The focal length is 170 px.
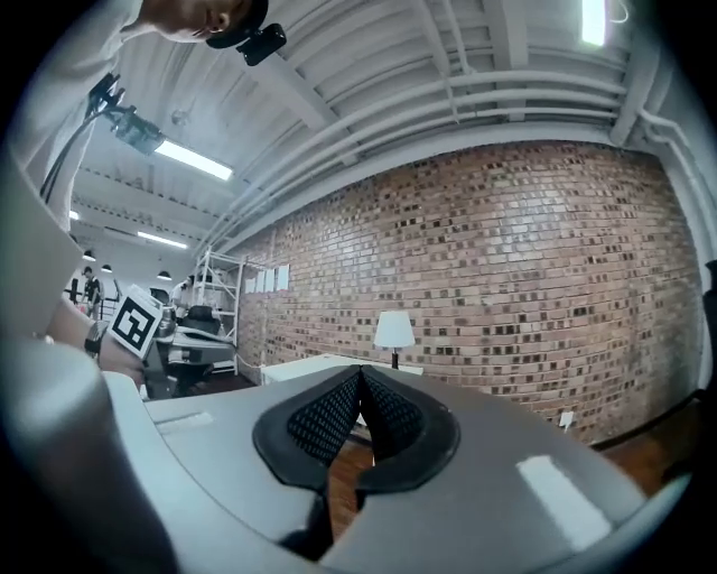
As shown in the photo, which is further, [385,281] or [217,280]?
[217,280]

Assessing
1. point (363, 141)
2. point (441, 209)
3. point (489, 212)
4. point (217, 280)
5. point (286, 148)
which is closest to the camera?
point (489, 212)

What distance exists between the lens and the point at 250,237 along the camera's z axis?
2.626 m

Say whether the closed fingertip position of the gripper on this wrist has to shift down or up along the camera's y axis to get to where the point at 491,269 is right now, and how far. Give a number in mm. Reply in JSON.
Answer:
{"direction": "up", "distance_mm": 134}

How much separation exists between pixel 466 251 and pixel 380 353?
915 millimetres

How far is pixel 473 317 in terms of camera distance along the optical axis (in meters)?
0.903

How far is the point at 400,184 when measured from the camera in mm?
1298

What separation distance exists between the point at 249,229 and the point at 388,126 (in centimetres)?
282.0

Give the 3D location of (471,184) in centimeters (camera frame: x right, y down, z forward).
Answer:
(80.8, -72.1, 100.4)

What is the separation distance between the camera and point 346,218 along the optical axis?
152.9 cm

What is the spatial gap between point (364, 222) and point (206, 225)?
12.630 ft

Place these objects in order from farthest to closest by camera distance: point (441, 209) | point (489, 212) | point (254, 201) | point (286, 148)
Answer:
point (254, 201) → point (286, 148) → point (441, 209) → point (489, 212)

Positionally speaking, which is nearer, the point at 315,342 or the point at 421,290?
the point at 421,290

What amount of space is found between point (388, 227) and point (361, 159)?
93.6 centimetres

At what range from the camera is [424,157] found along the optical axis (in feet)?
3.986

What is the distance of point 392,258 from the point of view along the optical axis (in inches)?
48.56

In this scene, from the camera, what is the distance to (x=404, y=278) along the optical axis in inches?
45.85

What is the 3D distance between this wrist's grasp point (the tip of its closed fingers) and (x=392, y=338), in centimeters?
74.5

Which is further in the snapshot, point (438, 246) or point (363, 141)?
point (363, 141)

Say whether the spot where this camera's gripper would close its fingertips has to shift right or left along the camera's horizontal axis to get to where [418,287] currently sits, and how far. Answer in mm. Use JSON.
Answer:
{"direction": "right", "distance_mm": 398}

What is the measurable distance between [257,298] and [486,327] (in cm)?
254.7

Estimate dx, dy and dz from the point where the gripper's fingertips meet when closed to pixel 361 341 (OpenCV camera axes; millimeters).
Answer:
(12, 397, 1148)

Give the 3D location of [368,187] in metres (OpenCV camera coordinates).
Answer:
(0.069, -0.893, 1.464)

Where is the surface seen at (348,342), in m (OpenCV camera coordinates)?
(-0.093, 0.478, 1.306)

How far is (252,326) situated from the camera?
211.7cm

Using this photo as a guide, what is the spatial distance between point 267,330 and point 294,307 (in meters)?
0.611

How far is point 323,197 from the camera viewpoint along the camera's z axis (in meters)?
1.763
